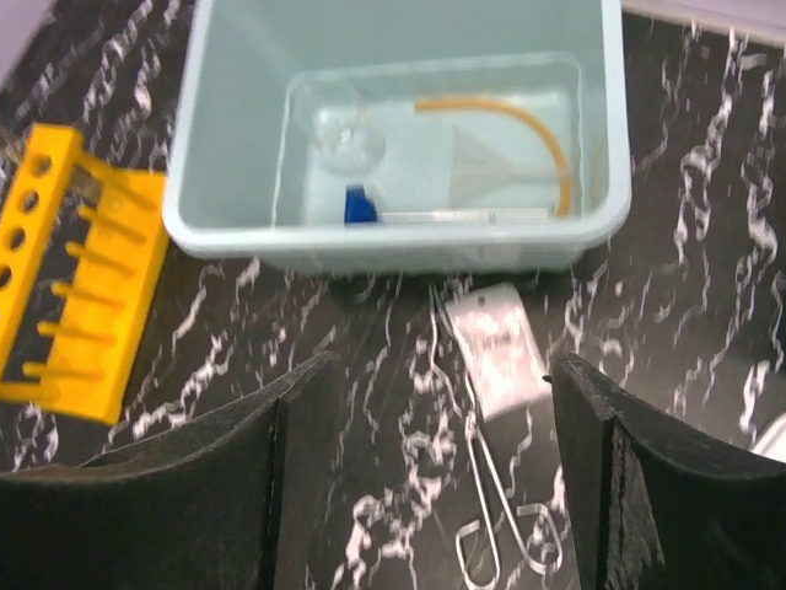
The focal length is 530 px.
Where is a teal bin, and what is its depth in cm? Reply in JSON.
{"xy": [303, 64], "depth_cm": 45.6}
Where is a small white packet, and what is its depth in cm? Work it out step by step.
Position in the image: (488, 312)
Edges: (479, 290), (518, 406)
Size in pixels = √((518 - 479)² + (406 - 290)²) = 122 px
Real size ≈ 9.7 cm
Distance from the camera = focal length × real size / size in pixels = 530 × 9.7 / 122 = 42.1 cm
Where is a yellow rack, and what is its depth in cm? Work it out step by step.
Position in the image: (75, 384)
Edges: (29, 401), (98, 160)
Size in pixels = √((98 - 29)² + (401 - 160)²) = 251 px
Real size ≈ 21.2 cm
Distance from the camera = focal length × real size / size in pixels = 530 × 21.2 / 251 = 44.8 cm
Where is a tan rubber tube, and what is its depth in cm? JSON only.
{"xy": [455, 103], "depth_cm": 48.2}
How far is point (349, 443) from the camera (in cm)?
43.2
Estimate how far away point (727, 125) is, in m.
0.45
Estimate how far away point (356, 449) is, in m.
0.43
